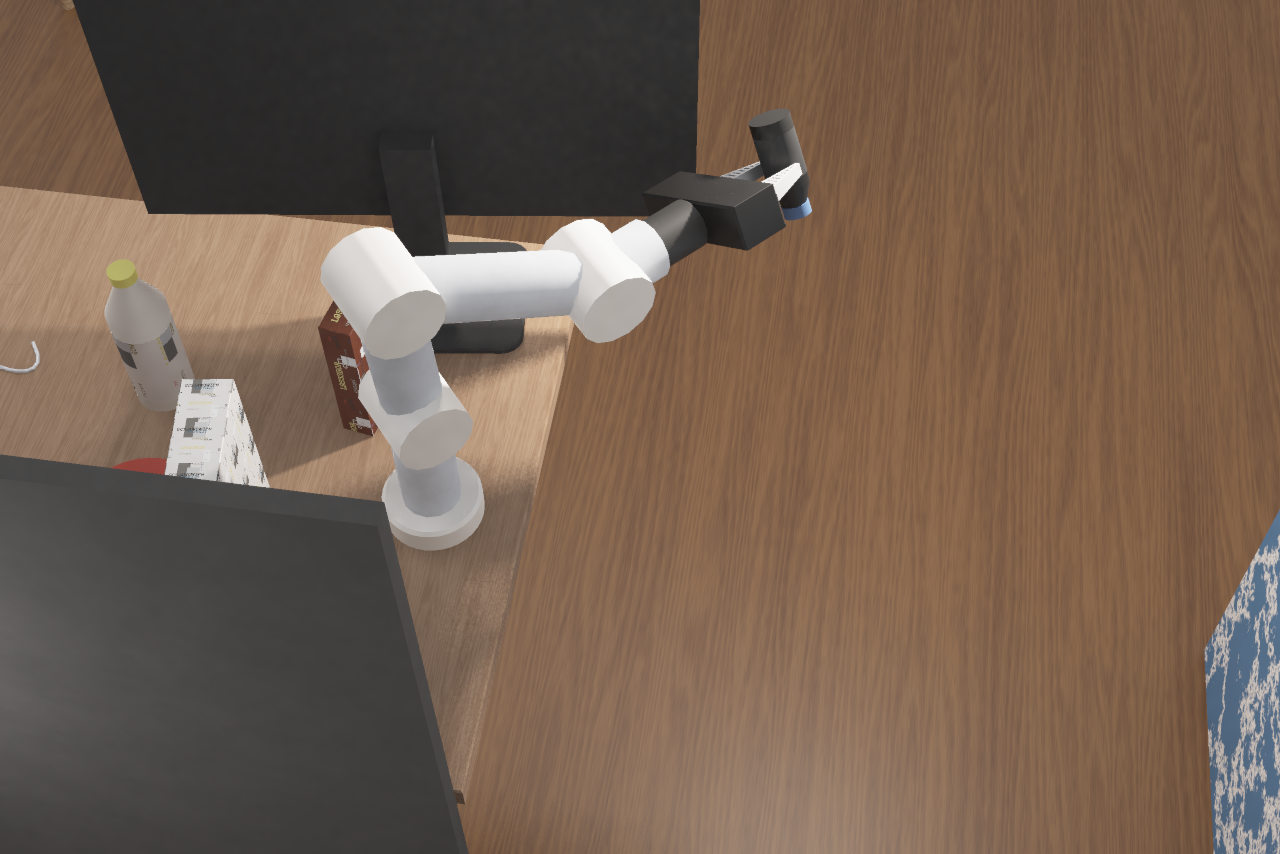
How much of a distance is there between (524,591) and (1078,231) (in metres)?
1.318

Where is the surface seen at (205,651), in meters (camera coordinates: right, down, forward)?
(-0.349, 0.180, 1.366)

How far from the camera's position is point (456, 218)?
334.4cm

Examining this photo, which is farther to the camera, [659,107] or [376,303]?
[659,107]

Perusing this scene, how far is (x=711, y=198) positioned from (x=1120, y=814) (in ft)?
4.575

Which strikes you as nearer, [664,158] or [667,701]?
[664,158]

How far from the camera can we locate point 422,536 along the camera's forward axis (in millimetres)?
1812

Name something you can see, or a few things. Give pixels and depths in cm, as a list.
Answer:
- bottle (146, 337): 184.8 cm

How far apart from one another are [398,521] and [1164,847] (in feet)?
4.590

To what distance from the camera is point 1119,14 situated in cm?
367.5

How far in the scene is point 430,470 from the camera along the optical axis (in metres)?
1.753

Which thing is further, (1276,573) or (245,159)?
(1276,573)

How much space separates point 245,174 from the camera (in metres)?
1.875

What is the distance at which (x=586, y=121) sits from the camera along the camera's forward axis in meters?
1.801

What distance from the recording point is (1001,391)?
10.107ft

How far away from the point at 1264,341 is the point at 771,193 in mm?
1790

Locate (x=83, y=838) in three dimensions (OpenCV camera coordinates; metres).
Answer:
(-0.579, 0.428, 1.769)

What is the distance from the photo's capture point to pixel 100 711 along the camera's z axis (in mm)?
1495
